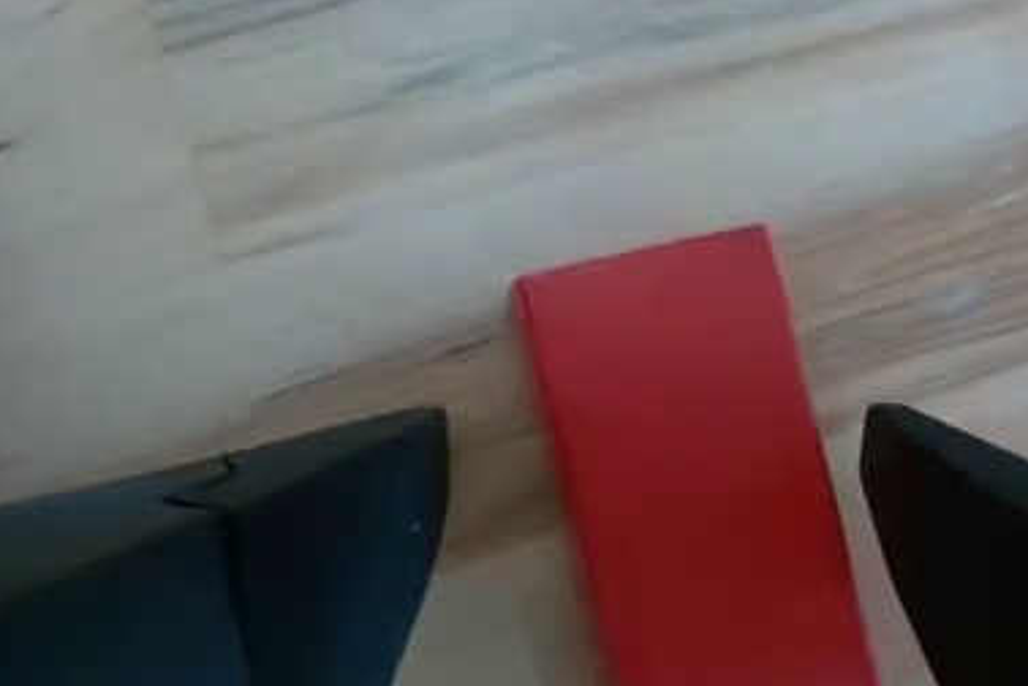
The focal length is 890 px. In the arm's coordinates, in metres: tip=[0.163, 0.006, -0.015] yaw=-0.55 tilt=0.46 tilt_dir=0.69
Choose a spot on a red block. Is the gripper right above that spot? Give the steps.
Red block: at (678, 417)
Spot straight below the gripper: (645, 448)
Error right in the image: about 0.001 m
Error up in the image: about 0.004 m
Image right, in the arm's axes = (cos(yaw), sin(yaw)) = (cos(-0.55), sin(-0.55)) = (0.853, -0.523)
Image up, in the arm's axes = (-sin(yaw), cos(yaw)) = (0.523, 0.853)
Move = error right * image right + error up * image up = 0.001 * (0.853, -0.523) + 0.004 * (0.523, 0.853) = (0.003, 0.003) m
Target = tip + move = (0.163, 0.006) + (0.003, 0.003) = (0.166, 0.009) m
Distance to move = sqrt(0.003^2 + 0.003^2) = 0.004 m
Lined up (within 0.02 m)? 0.004 < 0.02, so yes
